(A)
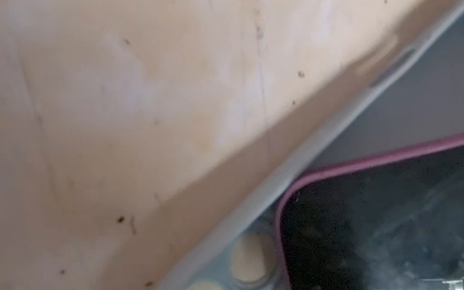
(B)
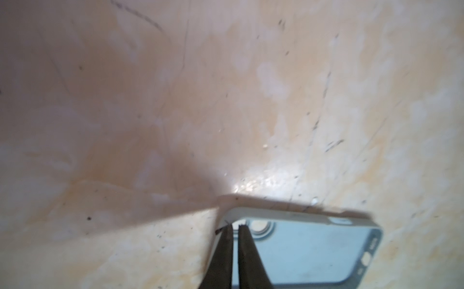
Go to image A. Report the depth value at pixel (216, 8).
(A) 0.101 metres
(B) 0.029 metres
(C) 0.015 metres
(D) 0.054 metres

(A)

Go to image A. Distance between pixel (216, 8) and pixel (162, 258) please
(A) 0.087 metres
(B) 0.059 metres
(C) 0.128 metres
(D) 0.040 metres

(B)

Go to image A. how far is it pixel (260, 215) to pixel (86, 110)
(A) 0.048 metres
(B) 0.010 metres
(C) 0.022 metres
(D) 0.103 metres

(A)

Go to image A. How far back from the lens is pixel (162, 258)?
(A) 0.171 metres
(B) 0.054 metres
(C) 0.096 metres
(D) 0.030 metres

(C)

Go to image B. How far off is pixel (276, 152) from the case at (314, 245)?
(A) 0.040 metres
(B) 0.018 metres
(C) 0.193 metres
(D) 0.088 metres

(D)

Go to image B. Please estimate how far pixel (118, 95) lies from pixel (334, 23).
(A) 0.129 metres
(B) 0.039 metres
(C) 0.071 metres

(A)

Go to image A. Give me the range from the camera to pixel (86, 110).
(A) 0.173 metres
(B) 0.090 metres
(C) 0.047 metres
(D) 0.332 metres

(B)

